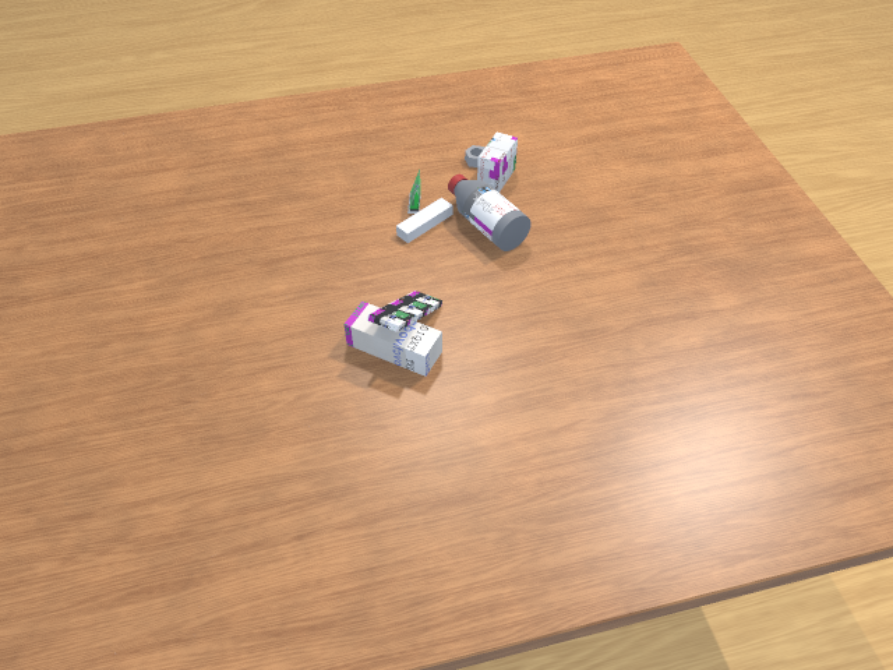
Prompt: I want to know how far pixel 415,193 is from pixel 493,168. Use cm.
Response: 12.1

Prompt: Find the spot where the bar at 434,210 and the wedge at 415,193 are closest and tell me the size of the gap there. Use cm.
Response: 1.2

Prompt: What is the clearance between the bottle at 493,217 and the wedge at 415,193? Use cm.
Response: 4.1

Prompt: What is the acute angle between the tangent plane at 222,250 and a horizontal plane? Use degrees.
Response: 0

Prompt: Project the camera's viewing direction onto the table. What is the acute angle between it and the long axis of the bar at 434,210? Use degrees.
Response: 46

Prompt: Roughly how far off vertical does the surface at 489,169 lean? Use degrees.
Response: 0

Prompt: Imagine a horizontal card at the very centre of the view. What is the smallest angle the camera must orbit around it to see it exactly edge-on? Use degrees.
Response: 49

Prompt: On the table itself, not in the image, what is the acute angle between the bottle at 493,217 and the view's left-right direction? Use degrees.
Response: 54

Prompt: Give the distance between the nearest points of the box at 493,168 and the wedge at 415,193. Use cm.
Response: 8.5

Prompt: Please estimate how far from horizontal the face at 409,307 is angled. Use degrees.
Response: 30

